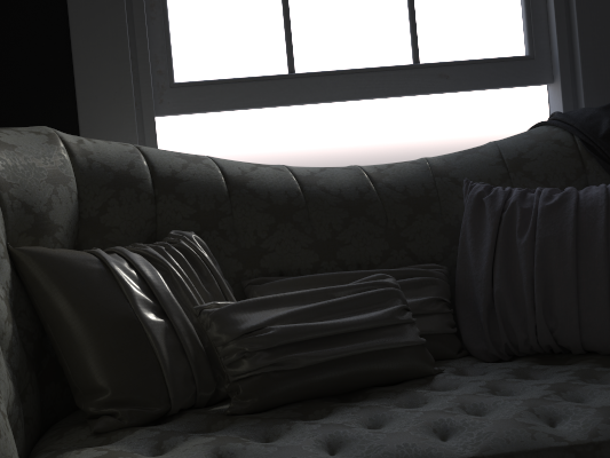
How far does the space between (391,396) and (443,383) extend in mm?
175

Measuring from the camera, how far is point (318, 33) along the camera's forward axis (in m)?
3.37

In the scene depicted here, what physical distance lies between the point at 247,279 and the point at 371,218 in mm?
390

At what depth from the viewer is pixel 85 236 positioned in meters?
2.52

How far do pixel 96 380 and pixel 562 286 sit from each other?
3.63 feet

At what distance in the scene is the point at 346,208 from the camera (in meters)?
2.75

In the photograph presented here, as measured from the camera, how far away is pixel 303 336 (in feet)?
7.13

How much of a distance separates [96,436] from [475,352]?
0.98 m

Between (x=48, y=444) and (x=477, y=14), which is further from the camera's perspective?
(x=477, y=14)

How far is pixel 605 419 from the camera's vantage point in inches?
74.9

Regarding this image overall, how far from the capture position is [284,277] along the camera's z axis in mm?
2623

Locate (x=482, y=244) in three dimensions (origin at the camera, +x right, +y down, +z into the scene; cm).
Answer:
(45, 4, 260)

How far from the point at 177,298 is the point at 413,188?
0.83 metres

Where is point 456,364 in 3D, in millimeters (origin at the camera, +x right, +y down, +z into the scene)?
(361, 325, 2471)

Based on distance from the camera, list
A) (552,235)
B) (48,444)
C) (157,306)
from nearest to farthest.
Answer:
(48,444)
(157,306)
(552,235)

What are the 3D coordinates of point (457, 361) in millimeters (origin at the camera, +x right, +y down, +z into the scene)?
(369, 321, 2502)

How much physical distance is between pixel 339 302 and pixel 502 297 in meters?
0.45

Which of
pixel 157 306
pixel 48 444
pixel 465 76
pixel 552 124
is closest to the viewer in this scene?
pixel 48 444

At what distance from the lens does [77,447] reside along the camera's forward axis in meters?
2.02

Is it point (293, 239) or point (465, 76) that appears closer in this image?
point (293, 239)

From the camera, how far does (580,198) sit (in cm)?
254

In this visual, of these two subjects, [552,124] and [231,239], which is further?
[552,124]

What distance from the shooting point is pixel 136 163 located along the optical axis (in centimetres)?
264
